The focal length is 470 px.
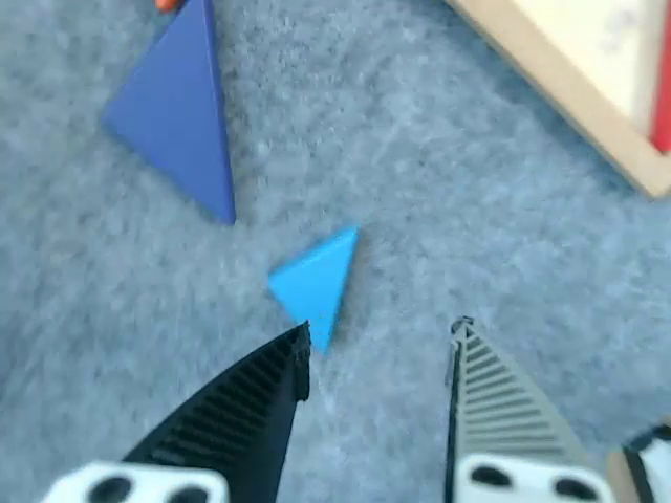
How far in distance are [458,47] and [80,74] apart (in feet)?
0.351

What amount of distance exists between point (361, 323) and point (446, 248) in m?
0.040

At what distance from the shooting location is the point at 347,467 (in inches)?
7.80

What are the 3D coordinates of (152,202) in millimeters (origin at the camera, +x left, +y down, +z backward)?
(58, -16, -150)

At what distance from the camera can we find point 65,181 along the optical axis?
146 mm

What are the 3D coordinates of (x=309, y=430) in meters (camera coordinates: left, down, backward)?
(0.010, 0.071, -0.189)

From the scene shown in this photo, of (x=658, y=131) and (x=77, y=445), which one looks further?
(x=77, y=445)

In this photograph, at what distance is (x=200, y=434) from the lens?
0.086m

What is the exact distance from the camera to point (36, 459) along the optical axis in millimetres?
192

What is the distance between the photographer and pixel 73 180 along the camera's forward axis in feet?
0.480

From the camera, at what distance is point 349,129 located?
0.465 ft

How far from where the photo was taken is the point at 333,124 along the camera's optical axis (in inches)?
5.56

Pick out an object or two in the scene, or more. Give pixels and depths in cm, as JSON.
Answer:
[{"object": "small light blue triangle", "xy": [315, 281], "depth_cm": 15.4}, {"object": "dark blue triangle", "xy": [178, 111], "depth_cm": 13.0}]

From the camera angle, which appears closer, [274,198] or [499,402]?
[499,402]

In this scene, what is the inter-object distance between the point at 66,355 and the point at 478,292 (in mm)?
149

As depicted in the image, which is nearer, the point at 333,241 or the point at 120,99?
the point at 120,99

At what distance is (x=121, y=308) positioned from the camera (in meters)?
0.165

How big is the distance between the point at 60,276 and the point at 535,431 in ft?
0.492
